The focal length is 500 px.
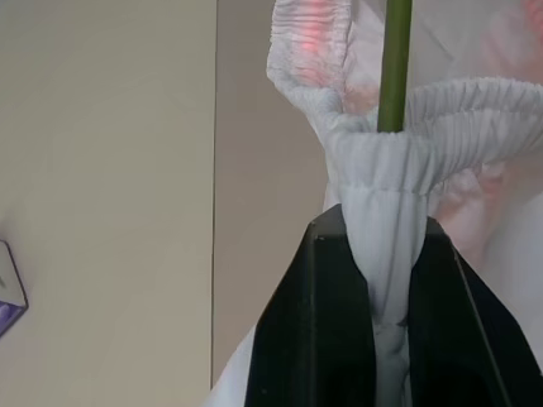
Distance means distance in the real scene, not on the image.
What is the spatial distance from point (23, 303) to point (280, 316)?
40.6 cm

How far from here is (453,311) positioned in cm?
6.1

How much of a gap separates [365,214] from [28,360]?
391 millimetres

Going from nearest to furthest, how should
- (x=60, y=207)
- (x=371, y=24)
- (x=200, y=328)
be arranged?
(x=371, y=24) < (x=200, y=328) < (x=60, y=207)

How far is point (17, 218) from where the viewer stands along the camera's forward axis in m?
0.48

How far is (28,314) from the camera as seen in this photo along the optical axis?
0.41m

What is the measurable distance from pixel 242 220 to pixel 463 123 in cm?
26.4

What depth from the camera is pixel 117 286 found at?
37.2 cm

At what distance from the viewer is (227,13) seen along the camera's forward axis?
450 millimetres

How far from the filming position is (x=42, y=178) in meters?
0.49

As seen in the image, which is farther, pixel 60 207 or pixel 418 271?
pixel 60 207

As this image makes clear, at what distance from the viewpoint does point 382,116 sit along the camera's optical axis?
0.07 meters

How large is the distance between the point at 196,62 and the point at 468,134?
15.44 inches

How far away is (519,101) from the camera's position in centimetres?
7.7

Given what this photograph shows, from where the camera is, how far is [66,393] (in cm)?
35.1

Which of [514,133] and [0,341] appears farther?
[0,341]

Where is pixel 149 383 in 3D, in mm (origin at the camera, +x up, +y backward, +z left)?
(-112, -316, 75)

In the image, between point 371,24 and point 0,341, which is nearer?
point 371,24

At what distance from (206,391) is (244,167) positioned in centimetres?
14.9

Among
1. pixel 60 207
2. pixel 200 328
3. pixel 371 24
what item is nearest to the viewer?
pixel 371 24

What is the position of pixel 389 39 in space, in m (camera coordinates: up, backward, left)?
(0.025, -0.075, -0.018)

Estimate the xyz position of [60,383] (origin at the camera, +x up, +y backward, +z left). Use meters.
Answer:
(-0.126, -0.359, 0.146)

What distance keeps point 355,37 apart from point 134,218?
302mm
